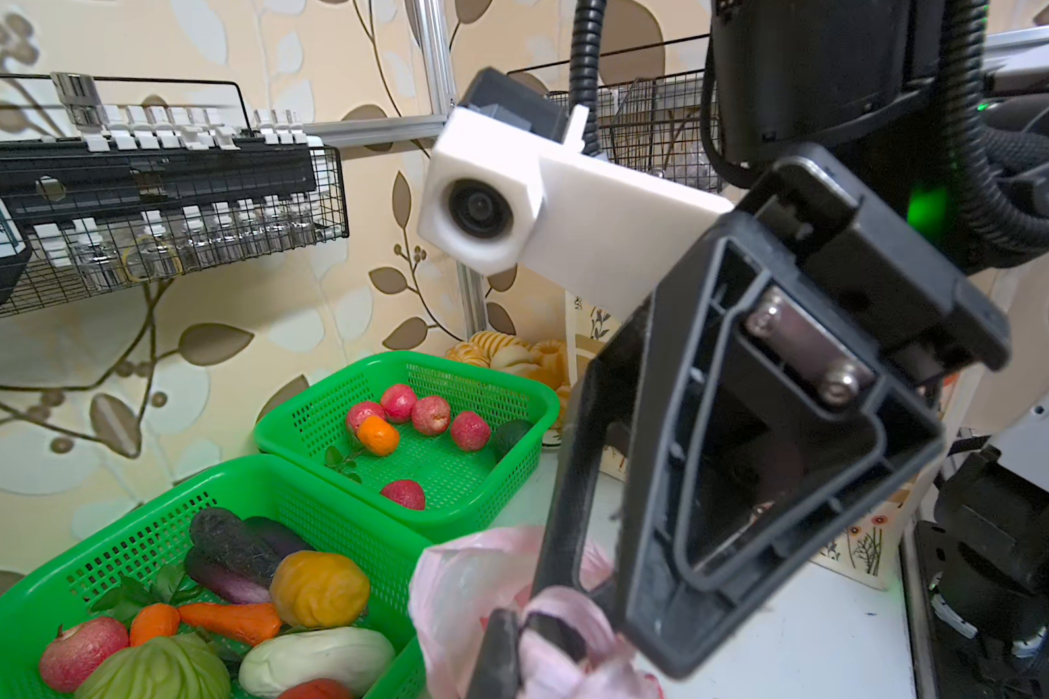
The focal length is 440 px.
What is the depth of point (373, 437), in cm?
62.9
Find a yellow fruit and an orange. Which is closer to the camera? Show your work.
Yellow fruit: pixel (320, 588), depth ≈ 39.3 cm
Orange: pixel (377, 434), depth ≈ 63.1 cm
Depths: 39.3 < 63.1
Closer: yellow fruit
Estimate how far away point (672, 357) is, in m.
0.090
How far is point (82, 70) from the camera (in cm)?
41.4
